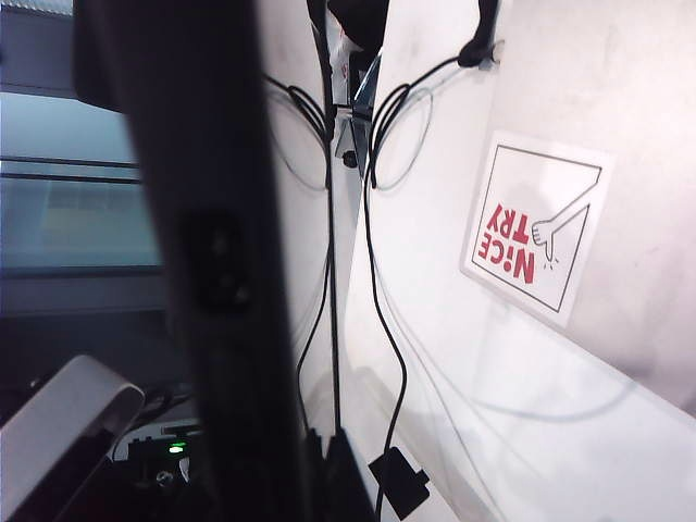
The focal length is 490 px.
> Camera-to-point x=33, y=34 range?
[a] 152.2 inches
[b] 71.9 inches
b
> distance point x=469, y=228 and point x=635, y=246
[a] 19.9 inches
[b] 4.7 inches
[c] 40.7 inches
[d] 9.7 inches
b
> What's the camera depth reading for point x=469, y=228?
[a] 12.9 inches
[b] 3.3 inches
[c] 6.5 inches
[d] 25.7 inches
a
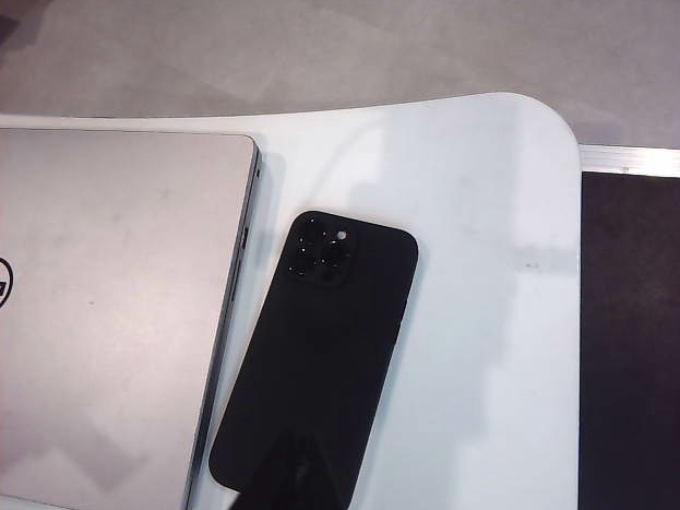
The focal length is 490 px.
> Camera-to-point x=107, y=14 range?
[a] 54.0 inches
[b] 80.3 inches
a
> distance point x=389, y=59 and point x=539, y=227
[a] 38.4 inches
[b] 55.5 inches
a
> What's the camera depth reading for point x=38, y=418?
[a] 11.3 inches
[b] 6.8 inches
a
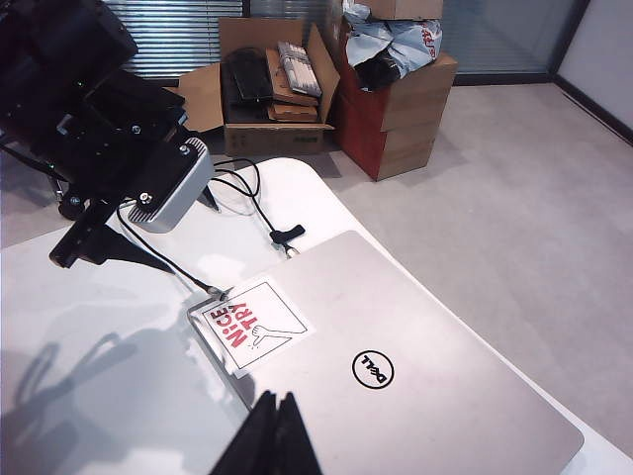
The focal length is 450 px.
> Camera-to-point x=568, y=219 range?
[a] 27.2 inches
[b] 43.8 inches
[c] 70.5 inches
c
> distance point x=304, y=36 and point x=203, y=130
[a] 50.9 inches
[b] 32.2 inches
b
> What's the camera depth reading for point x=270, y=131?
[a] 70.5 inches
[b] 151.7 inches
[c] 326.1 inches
a
